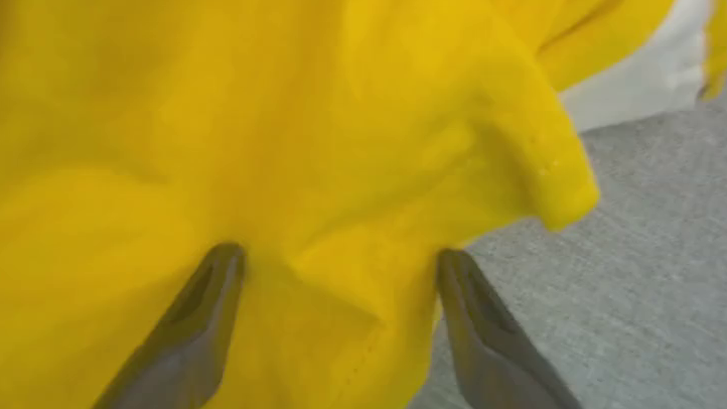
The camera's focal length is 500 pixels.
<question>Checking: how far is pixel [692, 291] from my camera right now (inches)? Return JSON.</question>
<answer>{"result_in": 4.5}</answer>
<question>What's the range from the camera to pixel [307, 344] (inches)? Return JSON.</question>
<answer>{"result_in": 4.1}</answer>
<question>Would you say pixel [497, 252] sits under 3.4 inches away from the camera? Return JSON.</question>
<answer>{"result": false}</answer>
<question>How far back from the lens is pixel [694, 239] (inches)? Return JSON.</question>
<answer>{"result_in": 4.6}</answer>
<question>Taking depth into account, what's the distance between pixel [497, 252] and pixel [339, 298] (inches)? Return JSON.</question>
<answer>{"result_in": 1.4}</answer>
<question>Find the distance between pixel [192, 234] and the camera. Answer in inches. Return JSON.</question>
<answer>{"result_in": 4.2}</answer>
